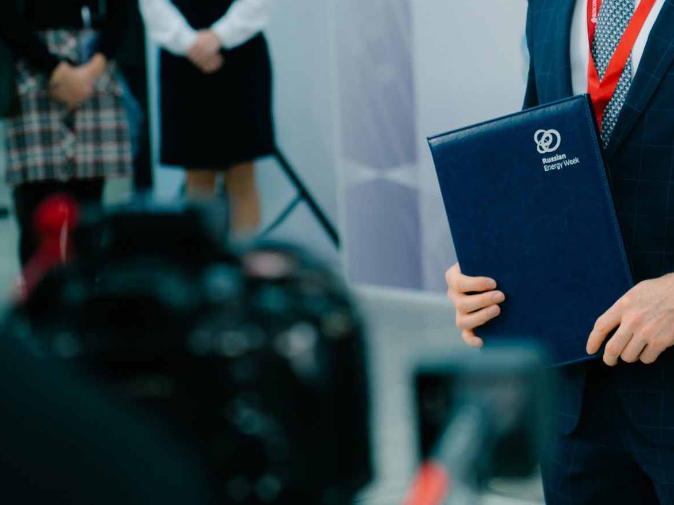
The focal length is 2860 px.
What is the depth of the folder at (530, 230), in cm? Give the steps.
Opposite edges: (508, 114), (568, 363)
Physical size ≈ 31.2 cm
Apparent size = √((568 − 508)² + (363 − 114)²) = 256 px
Depth = focal length × physical size ÷ apparent size = 2860 × 31.2 ÷ 256 = 348.6 cm
